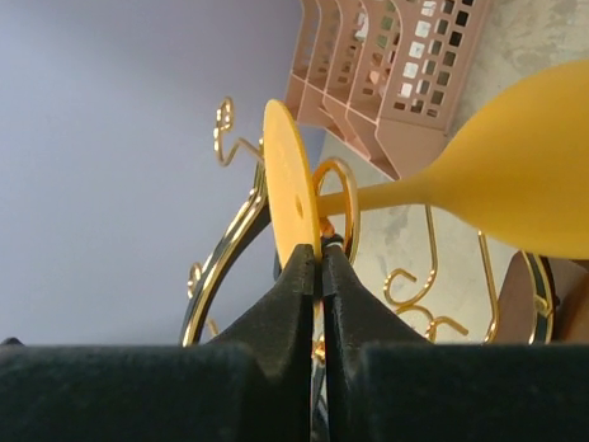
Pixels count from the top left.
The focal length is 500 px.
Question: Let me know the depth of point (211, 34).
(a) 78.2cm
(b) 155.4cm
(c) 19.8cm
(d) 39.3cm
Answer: a

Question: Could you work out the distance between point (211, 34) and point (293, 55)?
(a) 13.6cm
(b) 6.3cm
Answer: a

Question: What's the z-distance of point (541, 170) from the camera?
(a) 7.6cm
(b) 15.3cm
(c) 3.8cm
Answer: b

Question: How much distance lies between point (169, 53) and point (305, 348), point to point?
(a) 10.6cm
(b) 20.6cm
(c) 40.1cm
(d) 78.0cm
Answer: d

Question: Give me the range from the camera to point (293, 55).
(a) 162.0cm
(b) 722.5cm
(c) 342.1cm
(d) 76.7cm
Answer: d

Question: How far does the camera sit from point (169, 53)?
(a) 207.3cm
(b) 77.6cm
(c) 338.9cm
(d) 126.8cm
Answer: b

